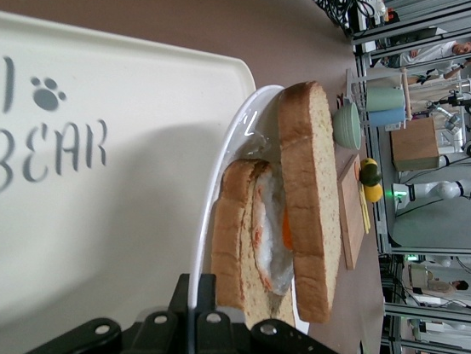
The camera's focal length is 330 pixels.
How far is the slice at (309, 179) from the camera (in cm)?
18.3
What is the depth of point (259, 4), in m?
0.484
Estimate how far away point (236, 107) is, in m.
0.384
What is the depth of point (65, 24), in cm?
20.1
